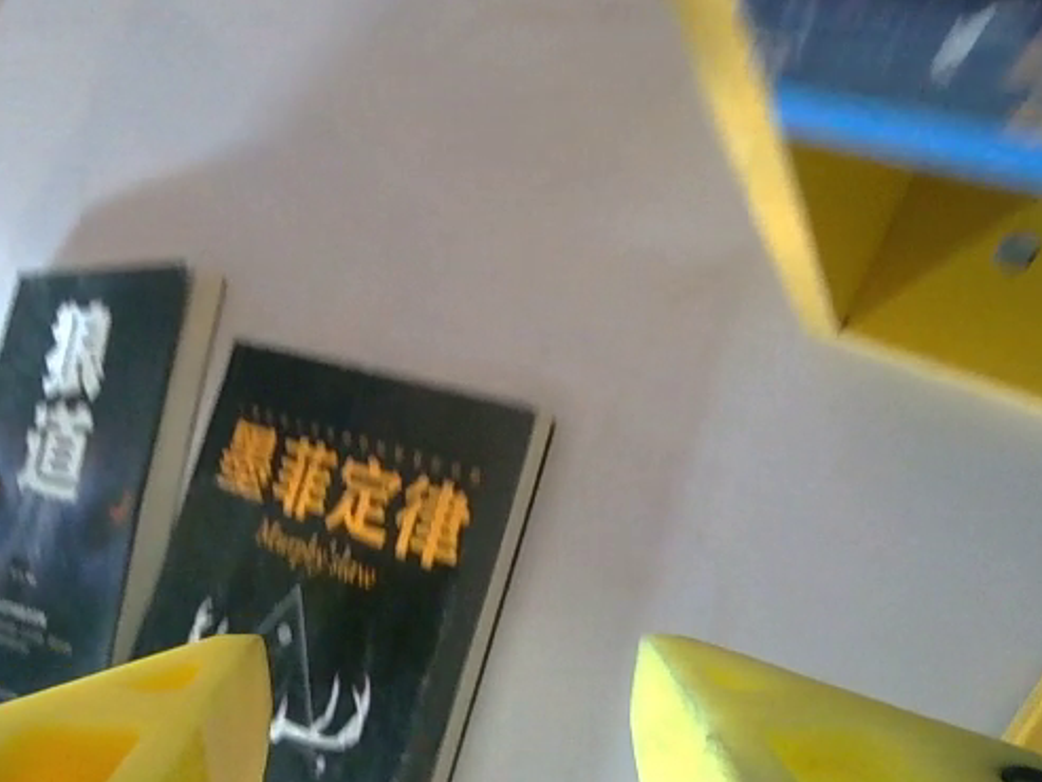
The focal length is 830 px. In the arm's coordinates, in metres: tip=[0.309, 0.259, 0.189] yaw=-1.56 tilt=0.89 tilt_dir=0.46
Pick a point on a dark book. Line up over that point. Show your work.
Dark book: pixel (351, 523)
Spot straight below the gripper: (733, 660)
Error right in the image ≈ -0.125 m
Error up in the image ≈ 0.046 m
Image right, in the arm's axes = (cos(yaw), sin(yaw)) = (cos(-1.56), sin(-1.56)) = (0.011, -1.000)
Image up, in the arm's axes = (-sin(yaw), cos(yaw)) = (1.000, 0.011)
Move = error right * image right + error up * image up = -0.125 * (0.011, -1.000) + 0.046 * (1.000, 0.011) = (0.045, 0.126) m
Target = tip + move = (0.309, 0.259) + (0.045, 0.126) = (0.354, 0.385) m
Length of the move = sqrt(0.045^2 + 0.126^2) = 0.134 m
Lined up before moving (within 0.02 m)? 0.134 >= 0.02, so no
